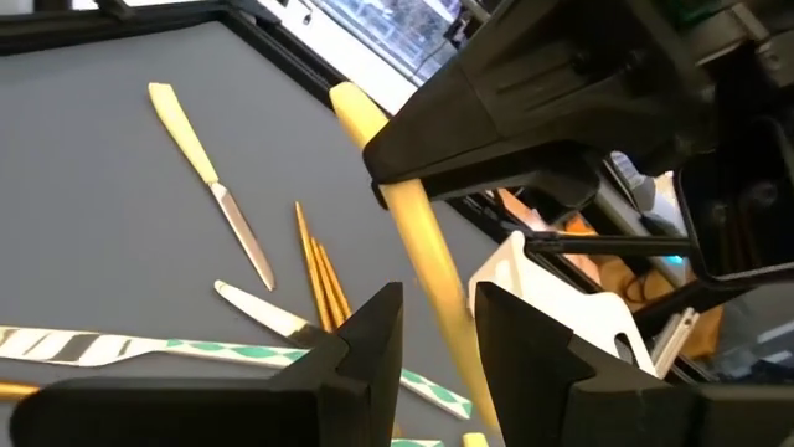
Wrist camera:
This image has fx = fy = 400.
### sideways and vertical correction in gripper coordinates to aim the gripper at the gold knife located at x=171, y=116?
left 21.0 centimeters and up 2.8 centimeters

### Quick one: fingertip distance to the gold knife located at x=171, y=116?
33.7 centimeters

